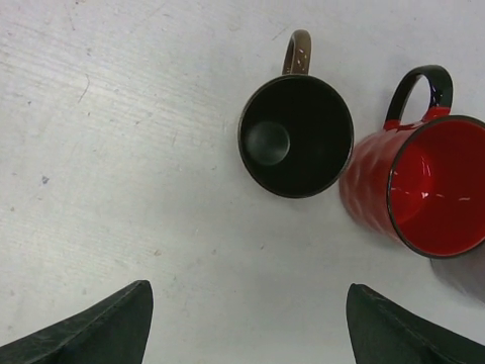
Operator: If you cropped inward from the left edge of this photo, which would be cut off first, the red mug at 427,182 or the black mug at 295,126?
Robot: The black mug
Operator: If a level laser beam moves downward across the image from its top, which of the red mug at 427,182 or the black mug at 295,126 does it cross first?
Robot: The black mug
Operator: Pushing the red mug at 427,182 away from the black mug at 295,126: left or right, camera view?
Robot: Right
